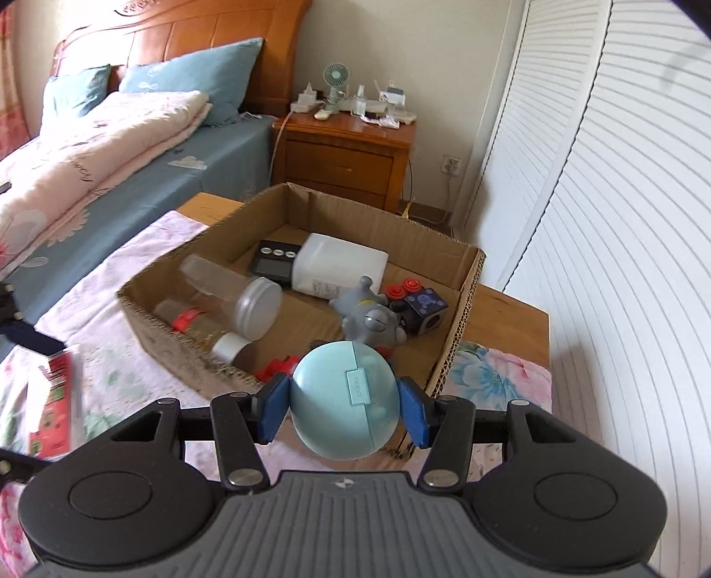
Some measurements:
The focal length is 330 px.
Quick one: is the light blue egg-shaped earbud case at (345, 398) under 0.1 m wide?
1: Yes
2: No
1
dist the white bottle at (340, 267) to the box at (462, 320)?
1: 0.04 m
2: 0.07 m
3: 0.02 m
4: 0.12 m
4
Which is nearest the camera out of the wooden nightstand at (345, 151) and the box at (462, 320)?
1: the box
2: the wooden nightstand
1
quick check: the grey toy at (371, 318) or the bed at (133, 147) closer to cam?
1: the grey toy
2: the bed
1
